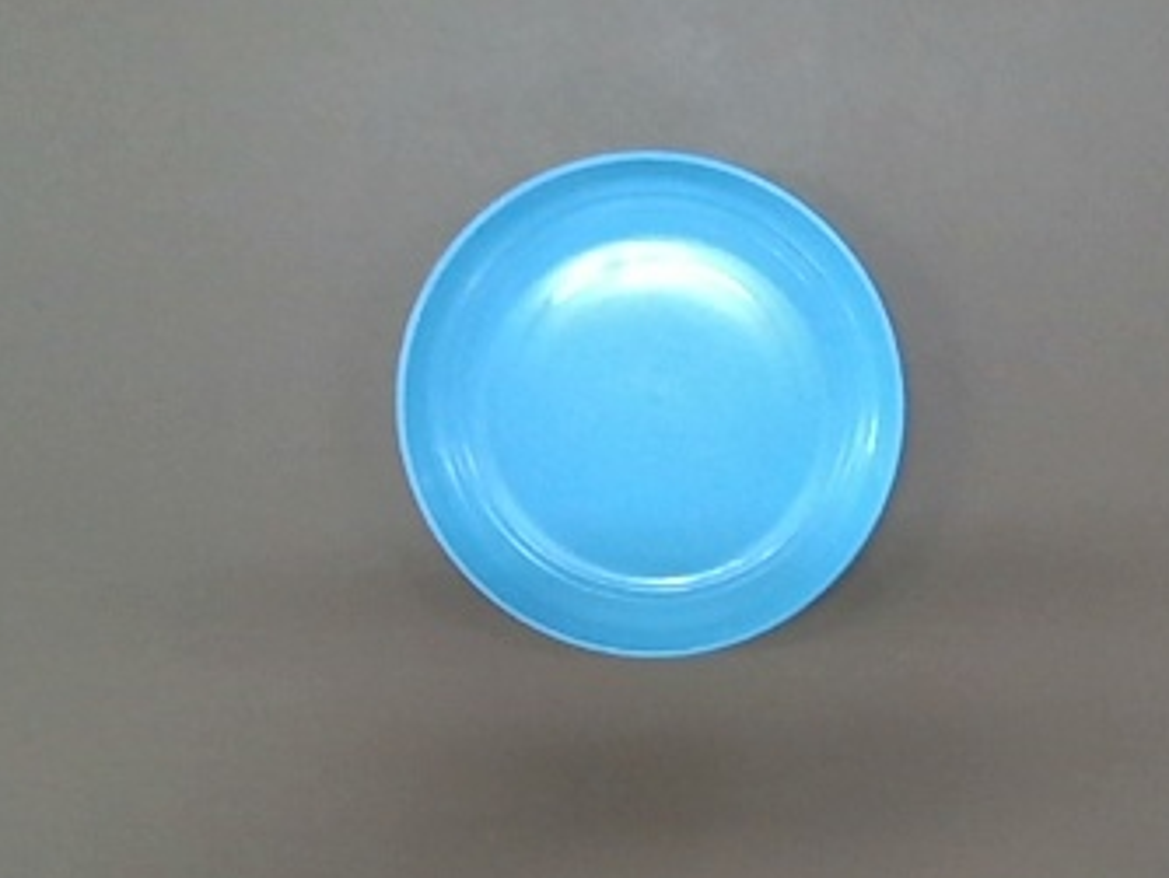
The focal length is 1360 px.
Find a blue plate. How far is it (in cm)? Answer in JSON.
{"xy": [649, 383], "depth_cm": 54.6}
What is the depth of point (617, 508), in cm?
55.4
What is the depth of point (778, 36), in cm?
52.8
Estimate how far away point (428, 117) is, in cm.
53.2
